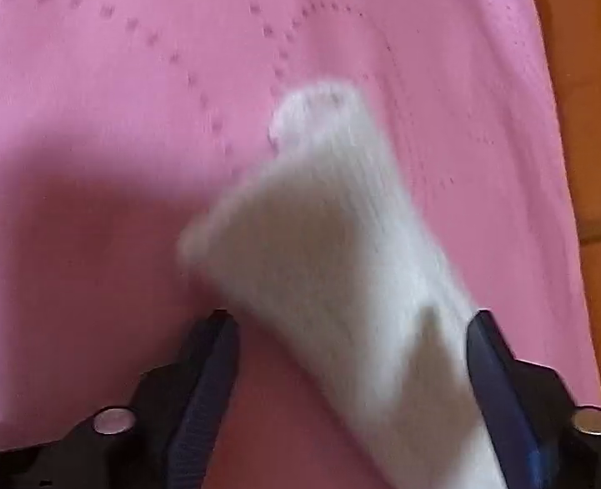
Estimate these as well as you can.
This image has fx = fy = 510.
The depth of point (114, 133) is 11 centimetres.
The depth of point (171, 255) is 12 centimetres.
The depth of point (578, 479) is 7 centimetres.
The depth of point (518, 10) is 36 centimetres.
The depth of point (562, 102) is 41 centimetres.
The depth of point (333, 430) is 15 centimetres.
